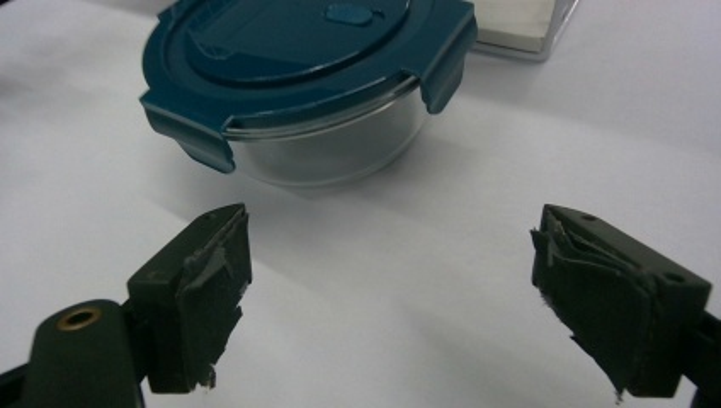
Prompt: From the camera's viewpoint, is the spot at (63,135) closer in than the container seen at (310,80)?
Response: nope

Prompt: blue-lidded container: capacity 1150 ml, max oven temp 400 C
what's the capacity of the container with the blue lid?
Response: 1150 ml

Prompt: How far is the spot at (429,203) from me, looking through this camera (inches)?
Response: 7.2 inches

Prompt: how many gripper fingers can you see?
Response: two

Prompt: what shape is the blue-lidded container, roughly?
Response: round

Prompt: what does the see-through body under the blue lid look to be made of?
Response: glass or clear plastic

